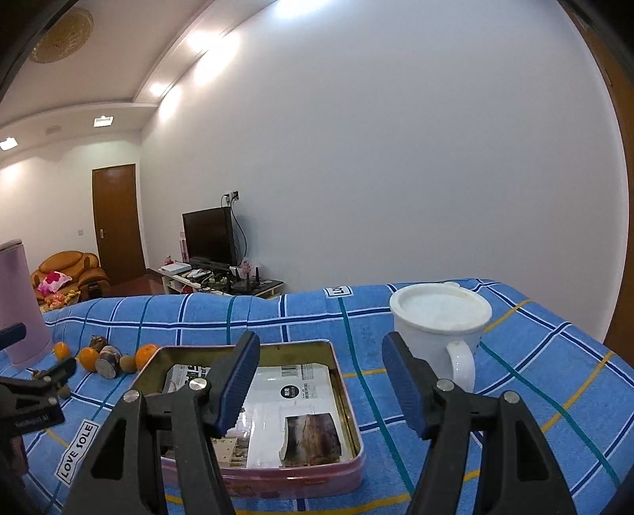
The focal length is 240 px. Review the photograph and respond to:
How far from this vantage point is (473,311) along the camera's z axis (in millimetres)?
190

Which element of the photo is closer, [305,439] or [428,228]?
[305,439]

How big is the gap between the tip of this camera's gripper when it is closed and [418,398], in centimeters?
6.8

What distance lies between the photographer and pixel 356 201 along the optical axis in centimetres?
121.8

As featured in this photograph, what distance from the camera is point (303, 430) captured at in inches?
5.74

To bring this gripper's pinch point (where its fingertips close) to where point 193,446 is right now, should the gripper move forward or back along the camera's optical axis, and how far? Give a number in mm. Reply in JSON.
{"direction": "back", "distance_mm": 83}

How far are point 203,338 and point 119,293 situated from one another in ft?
12.423

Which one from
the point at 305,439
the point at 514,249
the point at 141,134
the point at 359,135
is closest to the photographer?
the point at 305,439

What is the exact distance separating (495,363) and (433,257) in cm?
93.3

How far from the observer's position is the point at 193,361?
0.826 ft

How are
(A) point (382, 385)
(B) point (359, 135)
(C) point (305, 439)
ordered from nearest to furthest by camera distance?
(C) point (305, 439)
(A) point (382, 385)
(B) point (359, 135)

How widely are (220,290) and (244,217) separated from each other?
584 millimetres

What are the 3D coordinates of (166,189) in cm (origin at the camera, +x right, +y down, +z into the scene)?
(-196.4, -107.0, 254.4)

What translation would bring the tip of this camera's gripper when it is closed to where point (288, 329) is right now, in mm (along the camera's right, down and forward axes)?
(-40, 34, 168)

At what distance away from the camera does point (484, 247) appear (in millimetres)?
902

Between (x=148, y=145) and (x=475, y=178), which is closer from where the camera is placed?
(x=475, y=178)

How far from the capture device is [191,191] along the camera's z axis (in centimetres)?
214.3

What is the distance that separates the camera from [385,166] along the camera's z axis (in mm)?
1076

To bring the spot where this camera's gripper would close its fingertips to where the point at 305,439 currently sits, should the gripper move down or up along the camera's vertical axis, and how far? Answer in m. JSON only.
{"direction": "down", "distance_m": 0.078}

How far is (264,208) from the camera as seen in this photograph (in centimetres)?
159.9

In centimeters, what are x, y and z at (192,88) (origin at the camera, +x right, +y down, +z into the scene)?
(-141.8, -206.1, 185.1)

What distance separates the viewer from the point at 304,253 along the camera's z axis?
1497mm

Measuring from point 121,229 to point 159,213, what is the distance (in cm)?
122.9

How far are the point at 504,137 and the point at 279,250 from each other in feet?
4.814

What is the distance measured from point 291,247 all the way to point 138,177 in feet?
12.618

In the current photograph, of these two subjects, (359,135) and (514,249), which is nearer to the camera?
(514,249)

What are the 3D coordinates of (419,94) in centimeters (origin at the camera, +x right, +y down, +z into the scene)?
(47.3, -84.8, 85.1)
